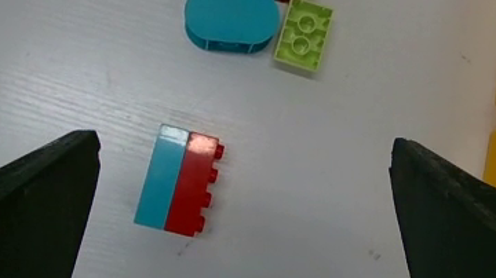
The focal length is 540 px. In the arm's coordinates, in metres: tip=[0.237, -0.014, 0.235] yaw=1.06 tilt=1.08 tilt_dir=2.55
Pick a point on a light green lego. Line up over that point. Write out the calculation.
Light green lego: pixel (305, 30)
Going straight down, the gripper lands at: (208, 174)
Gap right in the image ≈ 0.063 m
Gap up in the image ≈ 0.097 m
Image right, in the arm's axes = (cos(yaw), sin(yaw)) = (cos(1.06), sin(1.06)) = (0.489, 0.872)
Image up, in the arm's axes = (-sin(yaw), cos(yaw)) = (-0.872, 0.489)
Move = gap right * image right + gap up * image up = 0.063 * (0.489, 0.872) + 0.097 * (-0.872, 0.489) = (-0.054, 0.102) m
Target = tip + move = (0.237, -0.014) + (-0.054, 0.102) = (0.183, 0.088) m
Length of the move = sqrt((-0.054)^2 + 0.102^2) = 0.115 m
Lined up before the move (within 0.02 m)? 0.115 >= 0.02, so no
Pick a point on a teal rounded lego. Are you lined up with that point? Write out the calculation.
Teal rounded lego: pixel (233, 19)
Going straight down, the gripper lands at: (208, 174)
Gap right in the image ≈ 0.014 m
Gap up in the image ≈ 0.100 m
Image right, in the arm's axes = (cos(yaw), sin(yaw)) = (cos(1.06), sin(1.06)) = (0.489, 0.872)
Image up, in the arm's axes = (-sin(yaw), cos(yaw)) = (-0.872, 0.489)
Move = gap right * image right + gap up * image up = 0.014 * (0.489, 0.872) + 0.100 * (-0.872, 0.489) = (-0.080, 0.061) m
Target = tip + move = (0.237, -0.014) + (-0.080, 0.061) = (0.157, 0.047) m
Length of the move = sqrt((-0.080)^2 + 0.061^2) = 0.101 m
Lined up (within 0.02 m)? 0.101 >= 0.02, so no
